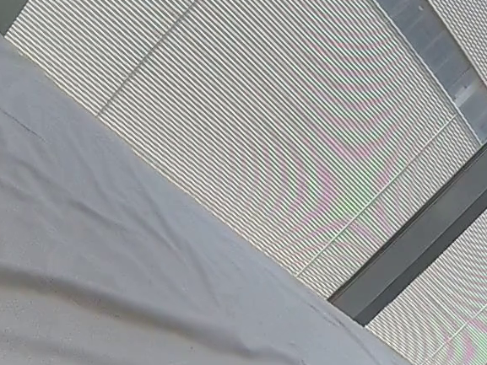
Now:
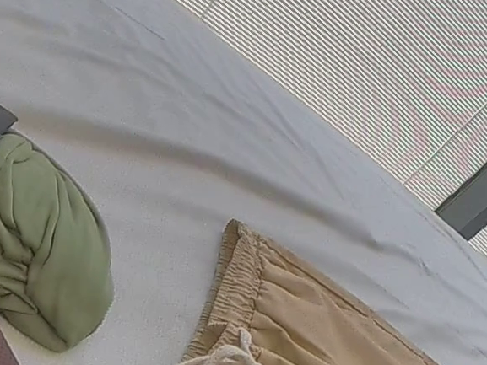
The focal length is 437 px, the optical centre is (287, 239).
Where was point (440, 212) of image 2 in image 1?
[336, 298]
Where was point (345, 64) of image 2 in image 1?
[237, 155]
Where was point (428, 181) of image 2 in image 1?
[323, 269]
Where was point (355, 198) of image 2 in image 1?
[232, 301]
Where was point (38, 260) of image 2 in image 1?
out of view
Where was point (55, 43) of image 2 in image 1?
out of view
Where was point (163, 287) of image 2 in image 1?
out of view
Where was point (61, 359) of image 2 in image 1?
out of view
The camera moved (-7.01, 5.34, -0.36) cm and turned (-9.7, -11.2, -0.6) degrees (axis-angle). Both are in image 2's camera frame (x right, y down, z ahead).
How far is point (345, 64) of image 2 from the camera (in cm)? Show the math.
Match in image 1: (237, 155)
Lens distortion: too large to triangulate
Depth ≈ 121.9 cm
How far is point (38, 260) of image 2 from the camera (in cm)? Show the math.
Match in image 1: out of view, so can't triangulate
Depth ≈ 21.1 cm
